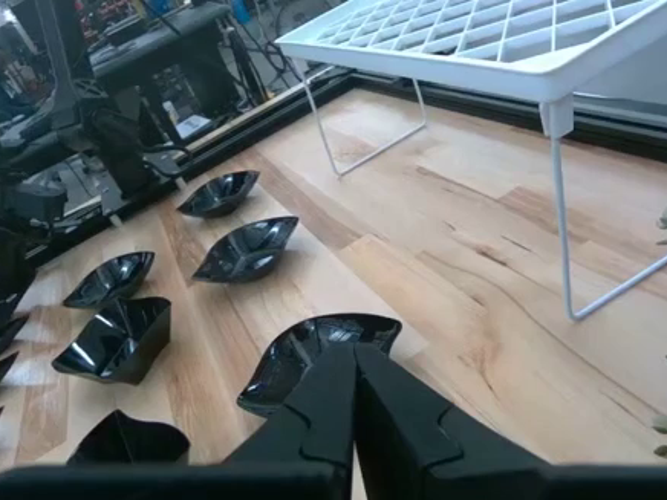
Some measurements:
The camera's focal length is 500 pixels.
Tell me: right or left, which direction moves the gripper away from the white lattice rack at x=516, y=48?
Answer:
Left
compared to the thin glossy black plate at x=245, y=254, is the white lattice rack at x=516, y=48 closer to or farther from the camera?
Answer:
Closer
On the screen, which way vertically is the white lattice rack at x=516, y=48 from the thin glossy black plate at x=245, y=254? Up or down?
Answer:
Up
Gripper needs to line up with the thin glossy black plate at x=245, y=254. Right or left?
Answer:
Left
